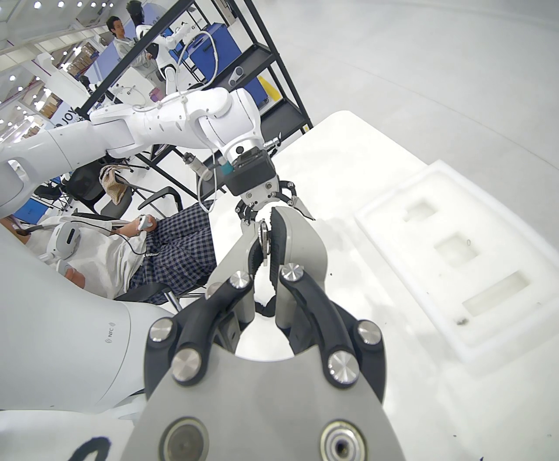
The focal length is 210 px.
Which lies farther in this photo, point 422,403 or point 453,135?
point 453,135

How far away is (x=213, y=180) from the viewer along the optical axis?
1.338m

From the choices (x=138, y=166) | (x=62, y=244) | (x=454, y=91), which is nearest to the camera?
(x=62, y=244)

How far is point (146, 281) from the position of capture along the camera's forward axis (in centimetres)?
81.4

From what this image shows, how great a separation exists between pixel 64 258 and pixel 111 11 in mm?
6294

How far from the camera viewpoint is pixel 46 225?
738 mm

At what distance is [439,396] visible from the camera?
283 millimetres

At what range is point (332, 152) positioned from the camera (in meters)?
0.624

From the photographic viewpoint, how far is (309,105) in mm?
2013

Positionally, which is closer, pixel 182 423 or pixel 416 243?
pixel 182 423

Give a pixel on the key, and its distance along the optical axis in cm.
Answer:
(264, 238), 11.5 cm

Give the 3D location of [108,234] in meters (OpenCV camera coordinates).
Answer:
(-0.711, 0.051, 0.884)

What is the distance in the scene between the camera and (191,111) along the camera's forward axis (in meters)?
0.344

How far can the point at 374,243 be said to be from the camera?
41.1 cm

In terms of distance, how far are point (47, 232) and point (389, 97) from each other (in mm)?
2140

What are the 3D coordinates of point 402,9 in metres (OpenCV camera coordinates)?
(1.415, -2.302, 1.989)

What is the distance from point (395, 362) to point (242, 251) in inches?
15.22

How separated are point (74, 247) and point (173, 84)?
9.723ft
